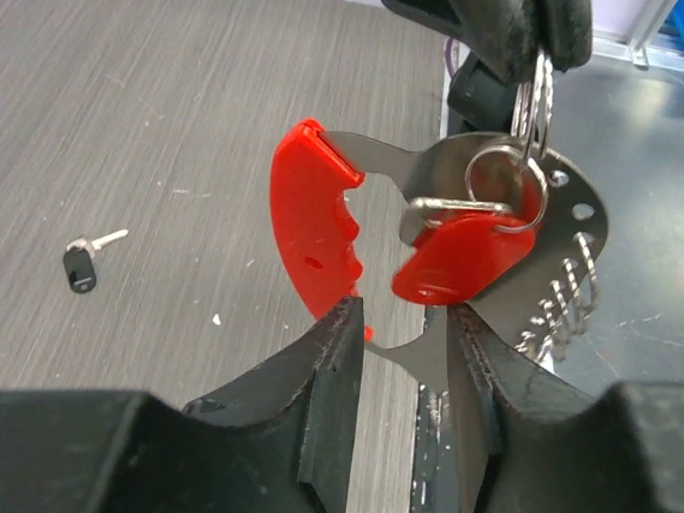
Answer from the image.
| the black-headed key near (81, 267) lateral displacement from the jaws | 30.2 cm left. |
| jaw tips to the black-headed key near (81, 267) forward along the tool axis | 20.7 cm. |
